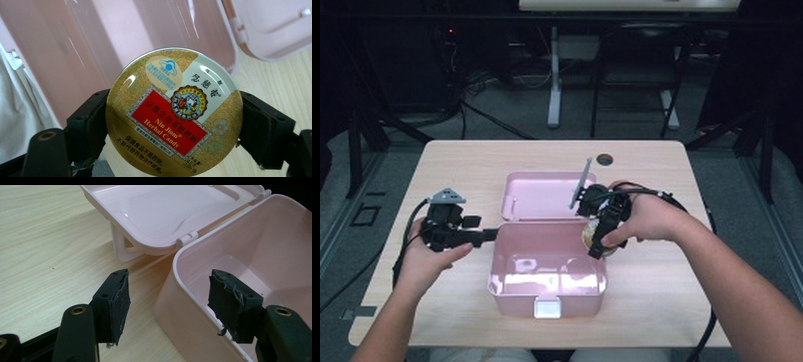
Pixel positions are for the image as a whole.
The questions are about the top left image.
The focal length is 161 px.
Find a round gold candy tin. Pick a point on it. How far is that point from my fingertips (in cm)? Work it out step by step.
Where the fingertips would meet: pixel (168, 97), depth ~ 11.2 cm
Round gold candy tin: pixel (173, 107), depth ~ 6.8 cm
Forward = object depth - fingertip depth = 6.8 - 11.2 = -4.4 cm
Right of the fingertips ~ -0.1 cm
Down from the fingertips ~ 0.2 cm
Total distance = sqrt(forward**2 + right**2 + down**2) = sqrt((-4.4)**2 + (-0.1)**2 + 0.2**2) = 4.4 cm
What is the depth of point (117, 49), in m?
0.245
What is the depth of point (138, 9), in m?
0.234
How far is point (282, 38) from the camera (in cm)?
14.1
